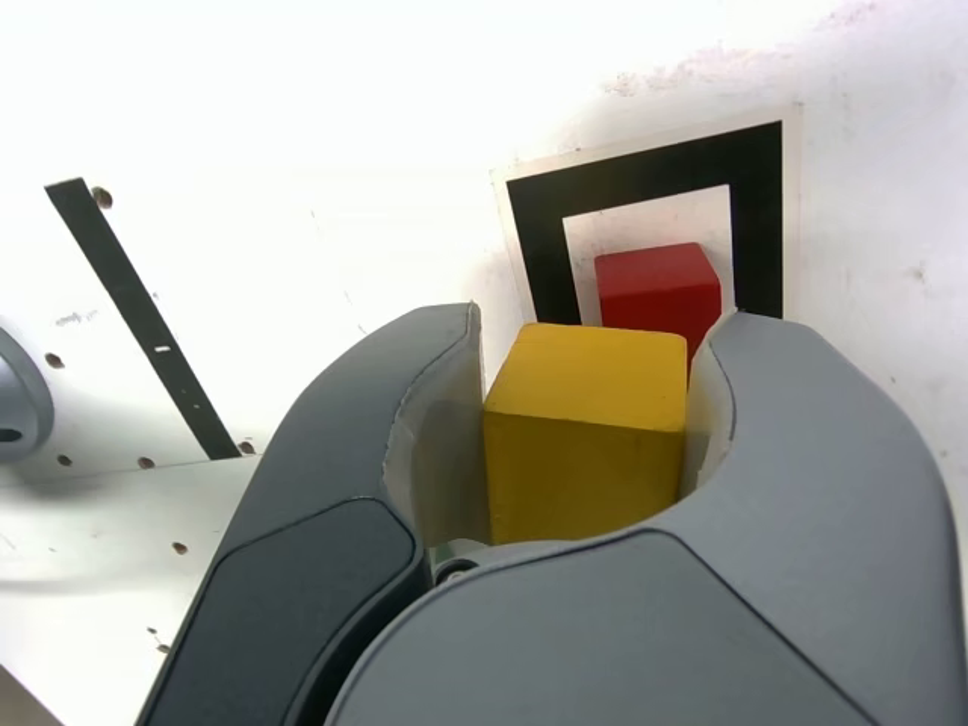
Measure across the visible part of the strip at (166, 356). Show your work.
Physical size ≈ 14.9 cm
Edges: (62, 181), (227, 457)
Size in pixels = √((227 - 62)² + (457 - 181)²) = 322 px
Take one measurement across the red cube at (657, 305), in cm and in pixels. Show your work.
Physical size ≈ 4.0 cm
Edges: (600, 313), (720, 297)
Size in pixels = √((720 - 600)² + (313 - 297)²) = 121 px
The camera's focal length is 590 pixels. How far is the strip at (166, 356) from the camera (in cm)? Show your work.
Distance = focal length · physical size / size in pixels = 590 · 14.9 / 322 = 27.3 cm
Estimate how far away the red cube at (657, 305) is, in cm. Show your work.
Distance = focal length · physical size / size in pixels = 590 · 4.0 / 121 = 19.5 cm
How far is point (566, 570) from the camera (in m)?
0.06
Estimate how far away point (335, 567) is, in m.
0.07
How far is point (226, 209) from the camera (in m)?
0.24
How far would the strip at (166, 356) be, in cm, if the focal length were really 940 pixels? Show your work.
Distance = focal length · physical size / size in pixels = 940 · 14.9 / 322 = 43.5 cm
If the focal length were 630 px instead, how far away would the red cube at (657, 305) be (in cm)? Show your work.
Distance = focal length · physical size / size in pixels = 630 · 4.0 / 121 = 20.8 cm
